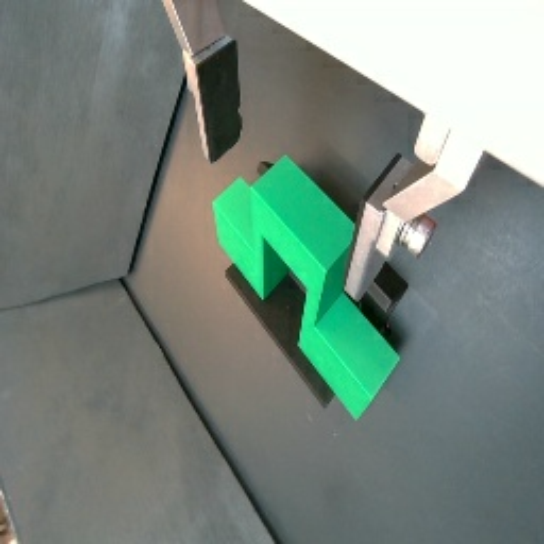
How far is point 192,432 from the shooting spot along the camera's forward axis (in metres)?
0.369

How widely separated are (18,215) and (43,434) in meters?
0.194

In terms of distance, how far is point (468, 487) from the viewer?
0.760 ft

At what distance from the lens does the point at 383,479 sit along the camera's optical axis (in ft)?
0.874

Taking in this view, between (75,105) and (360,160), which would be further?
(75,105)

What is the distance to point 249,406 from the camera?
1.118 ft

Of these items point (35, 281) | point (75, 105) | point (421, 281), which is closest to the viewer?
point (421, 281)

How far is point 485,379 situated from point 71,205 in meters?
0.426

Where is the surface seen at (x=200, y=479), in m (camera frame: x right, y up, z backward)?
(-0.070, -0.166, -0.352)

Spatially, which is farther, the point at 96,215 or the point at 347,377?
the point at 96,215

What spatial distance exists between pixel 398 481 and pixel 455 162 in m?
0.234

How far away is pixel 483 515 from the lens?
0.228m

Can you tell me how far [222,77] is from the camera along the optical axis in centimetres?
14.4

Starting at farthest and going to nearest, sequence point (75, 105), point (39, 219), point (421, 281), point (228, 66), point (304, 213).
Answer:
point (39, 219) > point (75, 105) > point (421, 281) > point (304, 213) > point (228, 66)

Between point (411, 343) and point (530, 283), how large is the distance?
0.255 ft

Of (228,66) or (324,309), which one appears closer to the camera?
(228,66)

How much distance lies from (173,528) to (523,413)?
0.316 meters

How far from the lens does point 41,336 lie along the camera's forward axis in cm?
41.9

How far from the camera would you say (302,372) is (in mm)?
256

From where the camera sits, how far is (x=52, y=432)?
1.236ft

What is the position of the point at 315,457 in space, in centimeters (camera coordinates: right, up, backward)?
(4.5, -12.8, -30.1)

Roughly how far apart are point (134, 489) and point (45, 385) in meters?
0.152

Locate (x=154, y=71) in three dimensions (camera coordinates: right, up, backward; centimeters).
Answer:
(-11.4, 15.3, -33.5)
